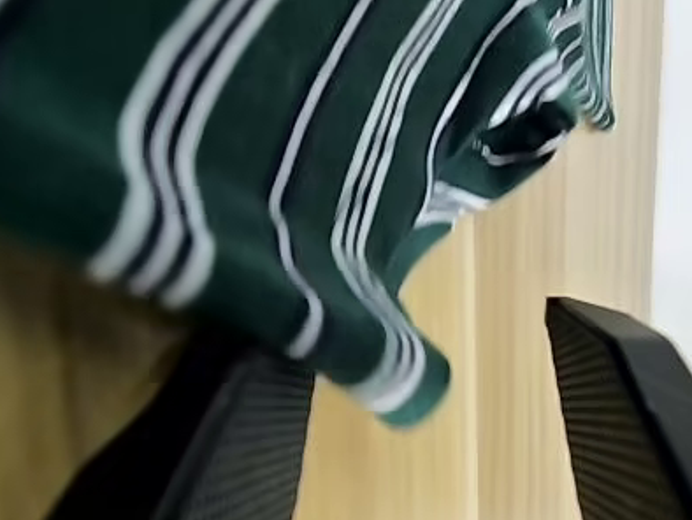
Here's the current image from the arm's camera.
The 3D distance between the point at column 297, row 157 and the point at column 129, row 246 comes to 3.5 cm.
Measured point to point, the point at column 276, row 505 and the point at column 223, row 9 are 7.9 cm apart.
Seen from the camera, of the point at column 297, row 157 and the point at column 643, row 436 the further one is the point at column 297, row 157.
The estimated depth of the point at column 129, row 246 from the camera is 7.5 cm.
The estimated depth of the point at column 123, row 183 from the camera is 7.7 cm.
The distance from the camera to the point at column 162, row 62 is 8.4 cm.
